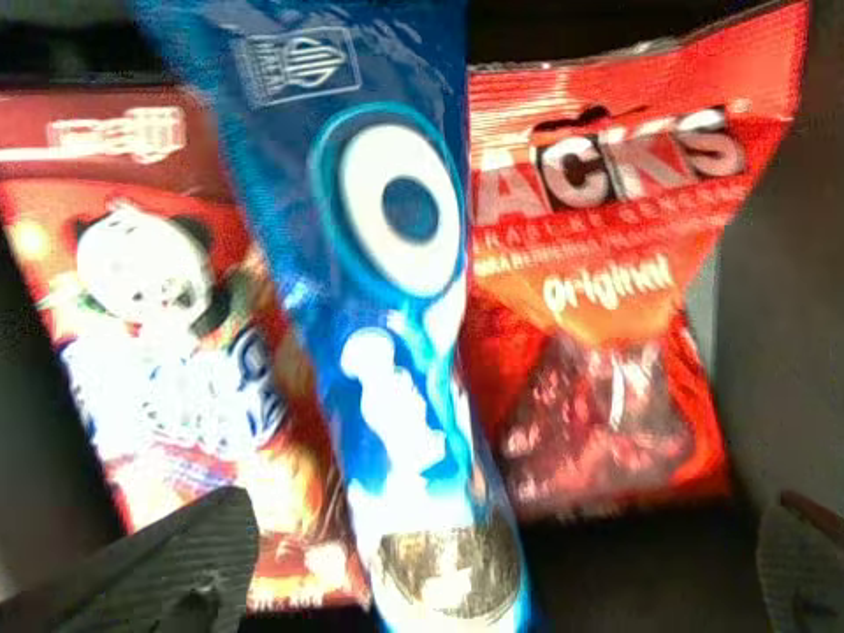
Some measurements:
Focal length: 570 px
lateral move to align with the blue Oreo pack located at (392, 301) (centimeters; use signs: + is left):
2
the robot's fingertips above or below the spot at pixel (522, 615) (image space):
above
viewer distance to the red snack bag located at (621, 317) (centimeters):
14
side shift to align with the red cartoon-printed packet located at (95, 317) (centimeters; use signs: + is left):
9
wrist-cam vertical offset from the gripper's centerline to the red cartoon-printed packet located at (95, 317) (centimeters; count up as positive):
2
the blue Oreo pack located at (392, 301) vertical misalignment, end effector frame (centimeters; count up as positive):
3
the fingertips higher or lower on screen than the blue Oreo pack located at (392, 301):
lower
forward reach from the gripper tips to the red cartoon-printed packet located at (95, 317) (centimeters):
4
